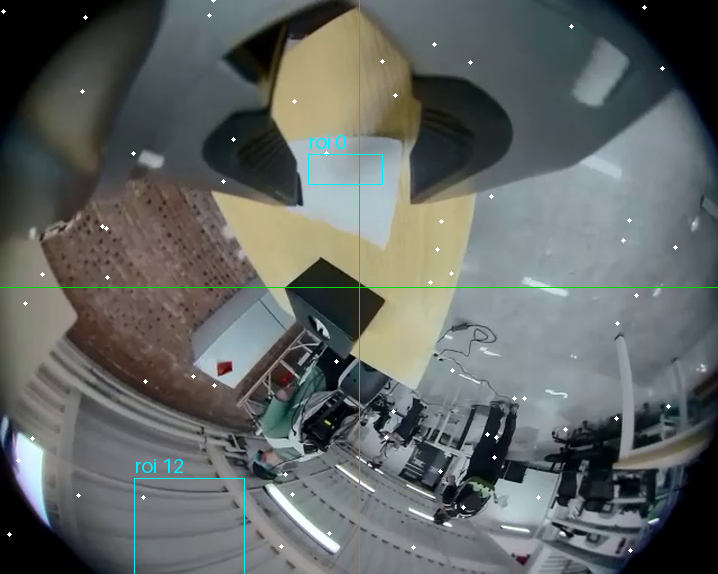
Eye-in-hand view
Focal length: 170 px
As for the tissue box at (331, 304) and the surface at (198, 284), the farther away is the surface at (198, 284).
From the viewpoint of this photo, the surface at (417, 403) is 3076 millimetres away.
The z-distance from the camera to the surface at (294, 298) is 212 millimetres.
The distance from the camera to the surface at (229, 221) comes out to 415 millimetres.
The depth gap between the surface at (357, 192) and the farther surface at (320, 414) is 695 millimetres.
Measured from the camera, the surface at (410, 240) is 148 millimetres away.
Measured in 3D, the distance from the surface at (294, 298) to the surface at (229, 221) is 415 millimetres.
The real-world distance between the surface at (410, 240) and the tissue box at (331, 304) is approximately 120 millimetres.
